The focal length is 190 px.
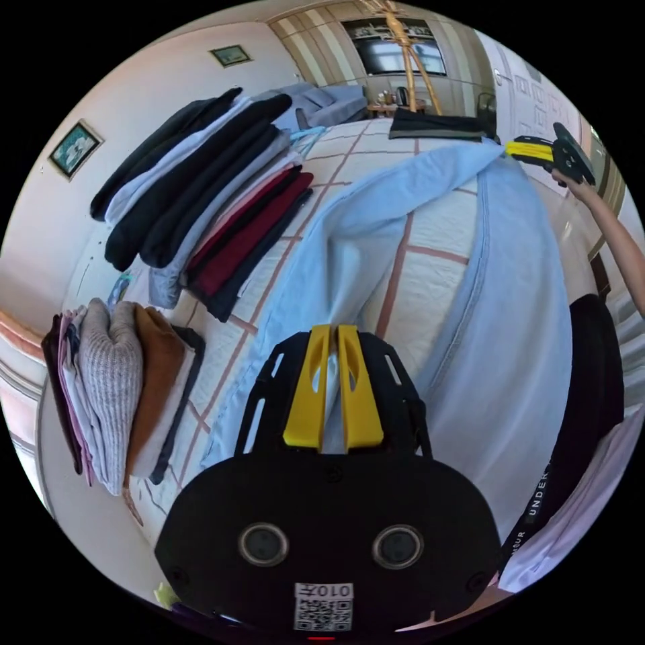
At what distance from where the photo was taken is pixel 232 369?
1.075ft

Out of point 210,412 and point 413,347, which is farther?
point 210,412

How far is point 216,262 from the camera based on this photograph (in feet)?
1.046

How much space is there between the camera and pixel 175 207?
7.54 inches

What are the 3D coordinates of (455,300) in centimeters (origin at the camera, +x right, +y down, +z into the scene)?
(18.2, -4.0, 22.2)

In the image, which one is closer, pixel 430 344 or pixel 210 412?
pixel 430 344

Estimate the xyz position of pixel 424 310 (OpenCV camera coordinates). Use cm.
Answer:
(13.8, -2.6, 23.5)

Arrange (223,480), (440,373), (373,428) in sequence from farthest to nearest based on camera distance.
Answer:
(440,373)
(373,428)
(223,480)

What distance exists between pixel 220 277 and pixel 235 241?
3.13 inches

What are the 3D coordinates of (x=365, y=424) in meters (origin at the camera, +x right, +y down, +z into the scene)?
(0.016, 0.037, 0.066)

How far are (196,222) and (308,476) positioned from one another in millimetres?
345

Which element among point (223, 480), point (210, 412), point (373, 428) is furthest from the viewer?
point (210, 412)

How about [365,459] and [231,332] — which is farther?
[231,332]

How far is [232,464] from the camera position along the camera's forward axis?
47 millimetres

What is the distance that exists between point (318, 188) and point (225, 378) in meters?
0.528

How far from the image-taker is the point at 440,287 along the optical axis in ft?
0.773

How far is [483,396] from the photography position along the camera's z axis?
0.172 meters

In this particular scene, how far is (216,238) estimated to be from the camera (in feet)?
0.966

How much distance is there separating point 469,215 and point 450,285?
0.592ft

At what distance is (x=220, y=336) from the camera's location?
1.207ft

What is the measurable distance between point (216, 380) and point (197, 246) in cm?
25.5

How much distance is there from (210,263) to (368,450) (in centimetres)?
38.4

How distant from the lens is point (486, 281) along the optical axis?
0.681ft
